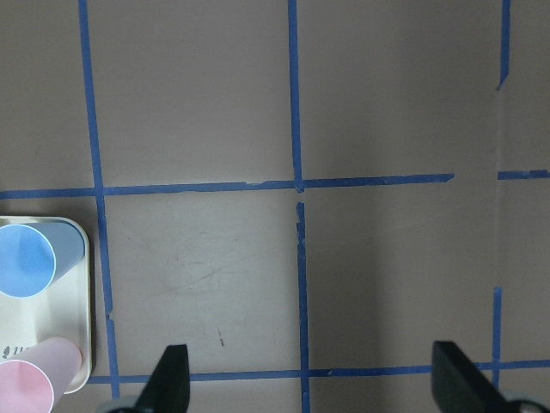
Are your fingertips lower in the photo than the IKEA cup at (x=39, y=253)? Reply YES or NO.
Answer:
YES.
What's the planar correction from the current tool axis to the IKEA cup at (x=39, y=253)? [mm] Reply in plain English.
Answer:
The in-plane displacement from the gripper axis to the IKEA cup at (x=39, y=253) amounts to 295 mm left and 29 mm down.
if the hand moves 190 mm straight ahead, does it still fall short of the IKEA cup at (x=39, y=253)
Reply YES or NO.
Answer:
YES
